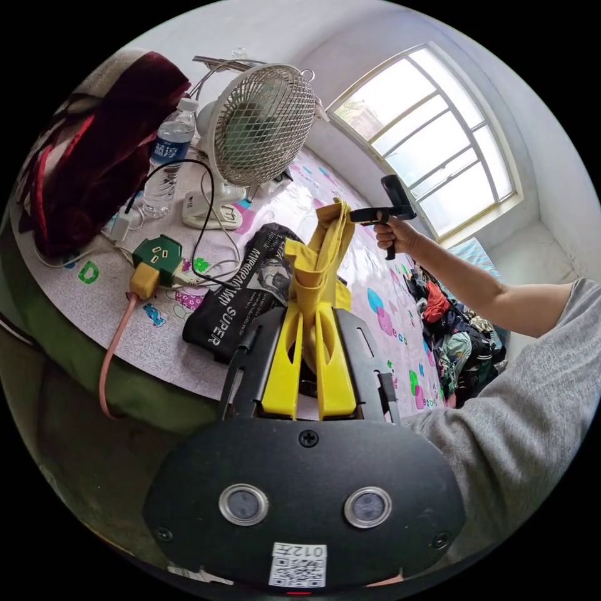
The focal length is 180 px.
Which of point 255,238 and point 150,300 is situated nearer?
point 150,300

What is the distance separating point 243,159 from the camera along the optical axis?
184mm

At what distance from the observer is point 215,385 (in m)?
0.22

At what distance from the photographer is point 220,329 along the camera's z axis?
23.8 centimetres

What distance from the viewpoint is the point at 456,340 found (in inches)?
41.41

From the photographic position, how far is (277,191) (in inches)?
22.90

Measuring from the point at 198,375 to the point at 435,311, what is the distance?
1364 mm

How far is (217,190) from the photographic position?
0.29m

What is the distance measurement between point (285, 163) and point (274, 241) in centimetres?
18.6

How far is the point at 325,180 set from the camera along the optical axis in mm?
1090

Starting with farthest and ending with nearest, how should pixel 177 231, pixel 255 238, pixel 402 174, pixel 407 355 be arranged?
1. pixel 402 174
2. pixel 407 355
3. pixel 255 238
4. pixel 177 231

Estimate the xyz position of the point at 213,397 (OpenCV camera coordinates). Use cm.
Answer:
(-12.6, 12.8, 20.9)

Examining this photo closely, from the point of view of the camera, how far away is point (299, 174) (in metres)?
0.83

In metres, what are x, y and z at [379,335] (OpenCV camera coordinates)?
(0.273, 0.105, 0.594)

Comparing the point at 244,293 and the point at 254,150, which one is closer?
the point at 254,150

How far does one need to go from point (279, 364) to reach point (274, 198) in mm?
621

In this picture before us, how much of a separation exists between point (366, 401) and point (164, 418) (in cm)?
25.3

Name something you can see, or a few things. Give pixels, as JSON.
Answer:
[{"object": "fan", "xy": [263, 124]}, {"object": "yellow shirt", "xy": [319, 256]}]
